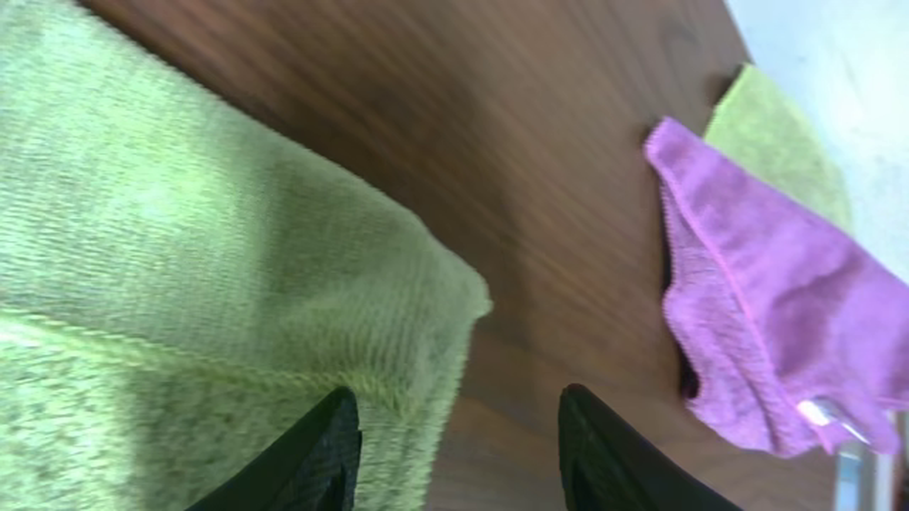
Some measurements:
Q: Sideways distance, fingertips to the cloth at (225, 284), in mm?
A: 48 mm left
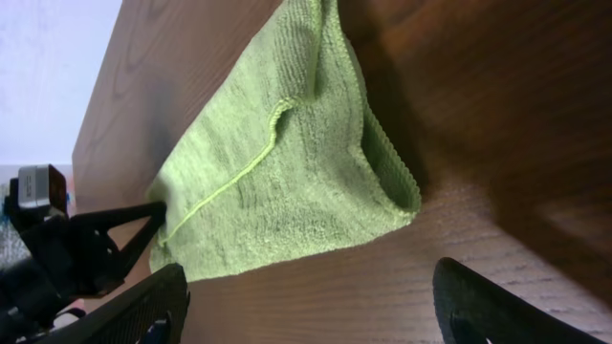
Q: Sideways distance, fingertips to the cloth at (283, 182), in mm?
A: 11 mm left
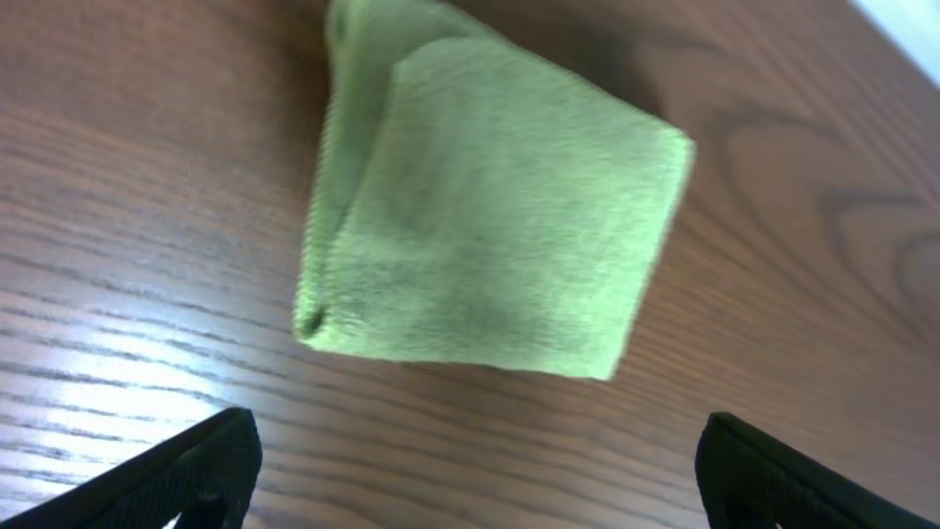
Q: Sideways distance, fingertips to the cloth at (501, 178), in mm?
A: 11 mm right
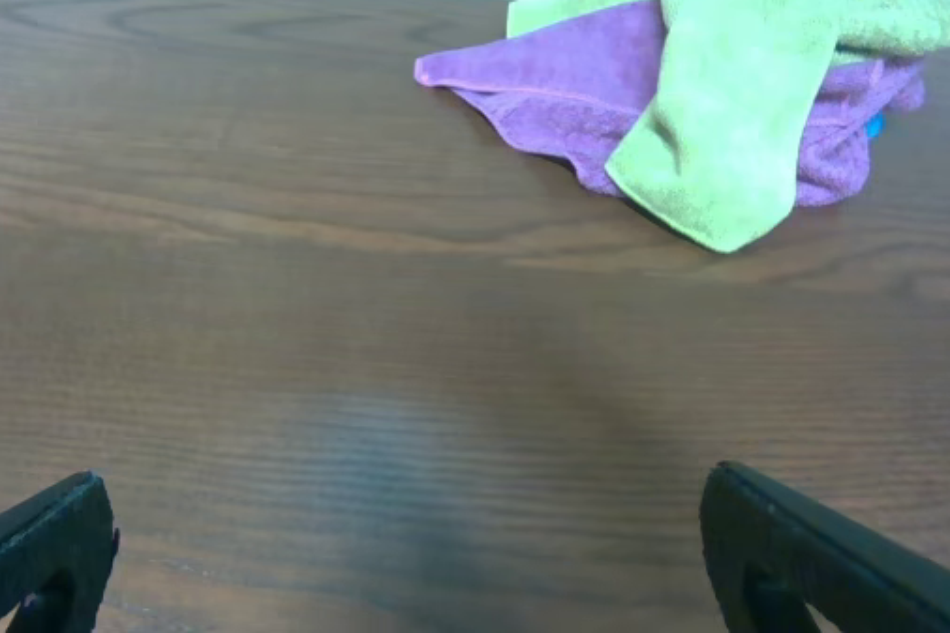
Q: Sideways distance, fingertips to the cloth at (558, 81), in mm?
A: 104 mm right
